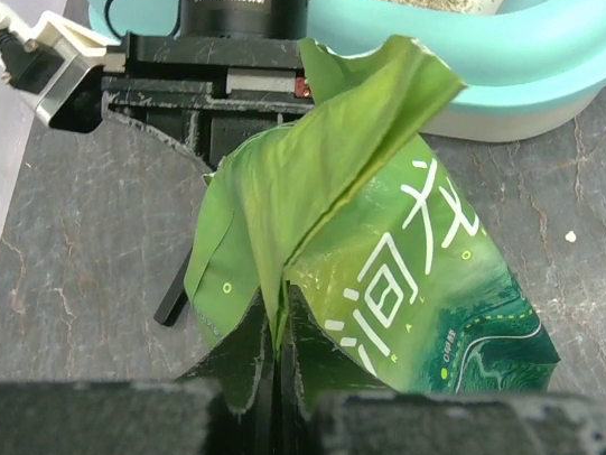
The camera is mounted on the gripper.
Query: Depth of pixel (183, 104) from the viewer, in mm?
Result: About 192 millimetres from the camera.
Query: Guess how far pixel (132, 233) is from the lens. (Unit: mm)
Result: 458 millimetres from the camera.
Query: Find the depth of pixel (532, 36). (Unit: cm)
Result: Roughly 25.6 centimetres from the viewpoint.
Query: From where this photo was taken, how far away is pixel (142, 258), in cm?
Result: 44.4 centimetres or so.
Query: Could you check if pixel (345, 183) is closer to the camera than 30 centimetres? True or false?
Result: True
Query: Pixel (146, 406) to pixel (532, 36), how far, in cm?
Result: About 28.2 centimetres apart.
